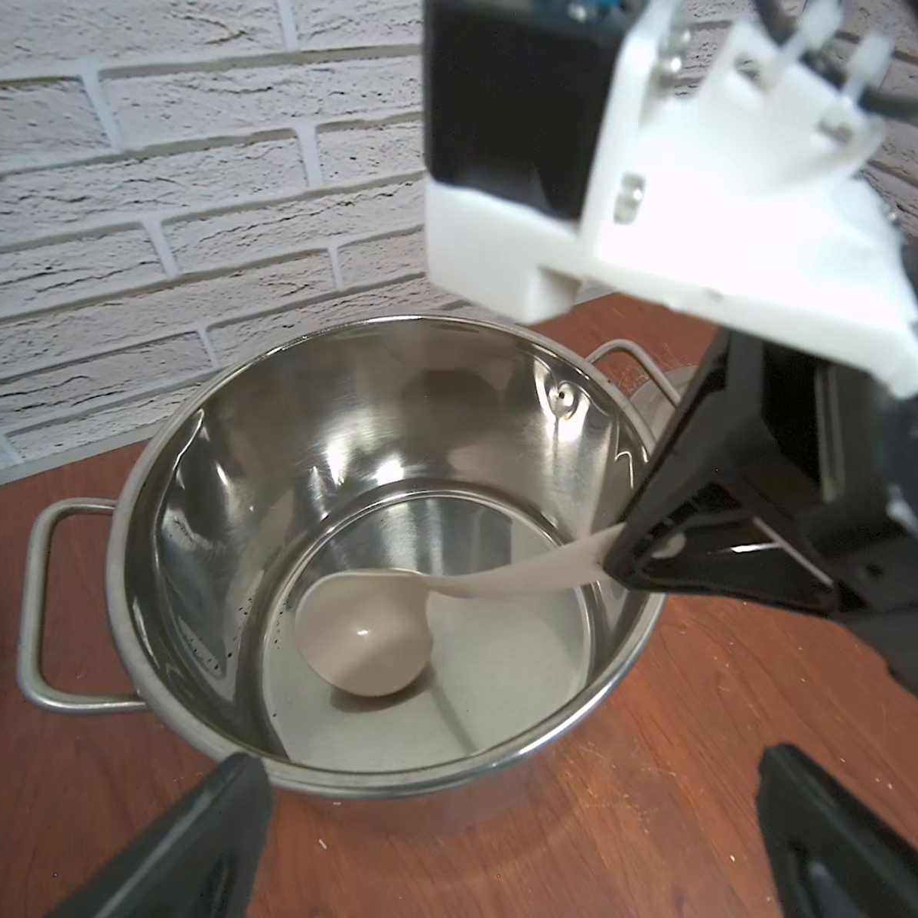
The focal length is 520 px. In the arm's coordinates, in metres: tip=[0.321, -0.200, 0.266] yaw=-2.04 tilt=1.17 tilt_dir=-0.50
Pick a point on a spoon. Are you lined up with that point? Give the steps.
Spoon: pixel (367, 661)
Where the gripper would land, going straight down: (479, 882)
Offset right in the image ≈ -0.078 m
Offset up in the image ≈ 0.105 m
Image right, in the arm's axes = (cos(yaw), sin(yaw)) = (cos(-2.04), sin(-2.04)) = (-0.452, -0.892)
Image up, in the arm's axes = (-sin(yaw), cos(yaw)) = (0.892, -0.452)
Move = offset right * image right + offset up * image up = -0.078 * (-0.452, -0.892) + 0.105 * (0.892, -0.452) = (0.129, 0.022) m
Target = tip + move = (0.321, -0.200) + (0.129, 0.022) = (0.450, -0.178) m
Length of the move = sqrt(0.129^2 + 0.022^2) = 0.131 m
Lined up (within 0.02 m)? 0.131 >= 0.02, so no
